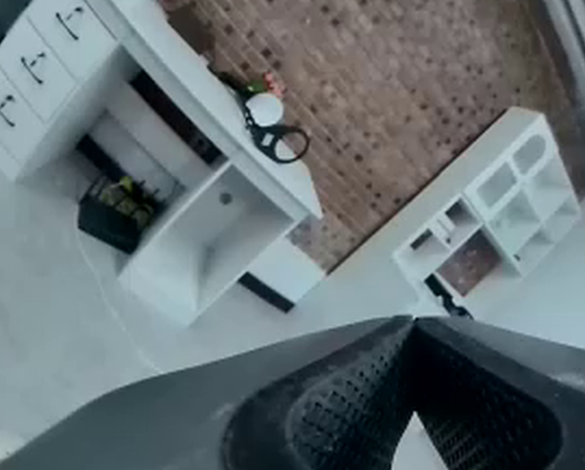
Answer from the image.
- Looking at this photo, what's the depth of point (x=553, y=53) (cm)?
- 142.7 centimetres
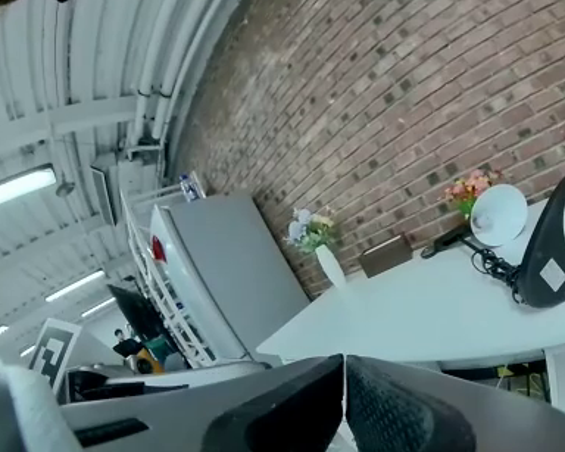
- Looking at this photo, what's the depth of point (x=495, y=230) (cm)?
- 37.2 centimetres
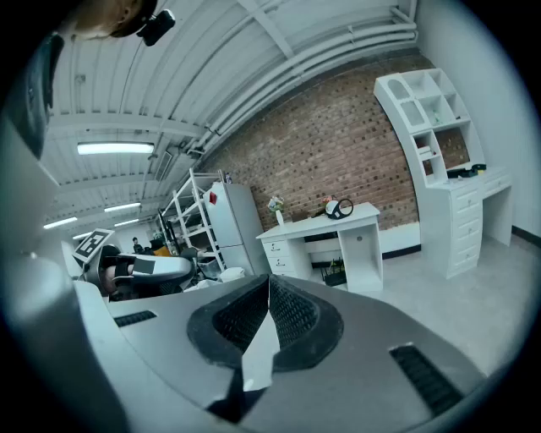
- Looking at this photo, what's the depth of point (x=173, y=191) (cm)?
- 224.7 centimetres
